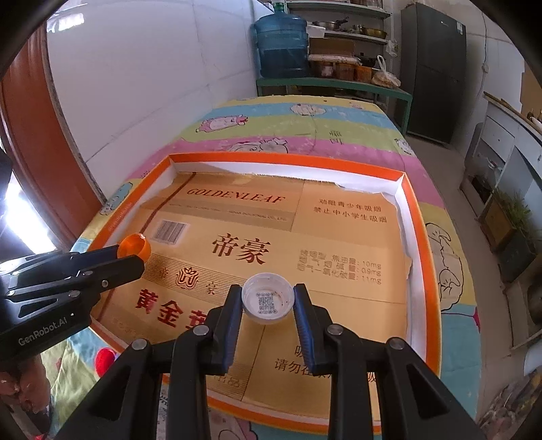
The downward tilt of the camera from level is 46°.
